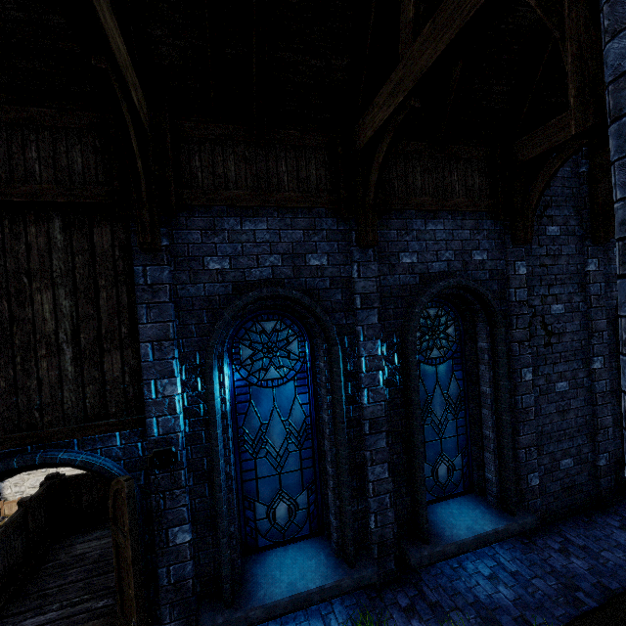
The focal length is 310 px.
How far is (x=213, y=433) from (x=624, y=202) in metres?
4.29

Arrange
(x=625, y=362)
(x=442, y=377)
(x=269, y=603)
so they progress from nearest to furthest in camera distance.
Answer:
(x=625, y=362) → (x=269, y=603) → (x=442, y=377)

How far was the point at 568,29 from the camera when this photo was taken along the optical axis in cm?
184

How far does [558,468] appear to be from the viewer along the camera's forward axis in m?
6.01

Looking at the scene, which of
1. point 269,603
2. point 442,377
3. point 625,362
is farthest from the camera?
point 442,377

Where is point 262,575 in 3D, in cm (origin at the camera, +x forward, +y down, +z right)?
(448, 376, -72)

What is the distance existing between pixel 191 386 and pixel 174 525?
1791 mm

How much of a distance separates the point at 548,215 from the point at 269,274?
5.47 metres

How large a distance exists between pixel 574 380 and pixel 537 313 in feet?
5.29

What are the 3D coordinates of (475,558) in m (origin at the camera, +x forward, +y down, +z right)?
(5.29, 4.16, 2.75)

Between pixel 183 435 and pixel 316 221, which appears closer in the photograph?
pixel 183 435

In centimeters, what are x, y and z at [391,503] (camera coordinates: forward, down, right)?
(495, 301, 124)

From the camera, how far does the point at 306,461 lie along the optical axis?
5.05m

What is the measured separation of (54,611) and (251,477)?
147 inches

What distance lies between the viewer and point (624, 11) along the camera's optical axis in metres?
1.50

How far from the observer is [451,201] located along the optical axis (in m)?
5.28

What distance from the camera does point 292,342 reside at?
197 inches

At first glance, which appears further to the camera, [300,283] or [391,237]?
[391,237]

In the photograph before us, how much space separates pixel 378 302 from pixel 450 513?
396cm

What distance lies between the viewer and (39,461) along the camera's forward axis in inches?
146

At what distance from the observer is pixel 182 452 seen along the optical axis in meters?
4.11

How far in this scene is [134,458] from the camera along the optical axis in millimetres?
4098

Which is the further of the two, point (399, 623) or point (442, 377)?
point (442, 377)
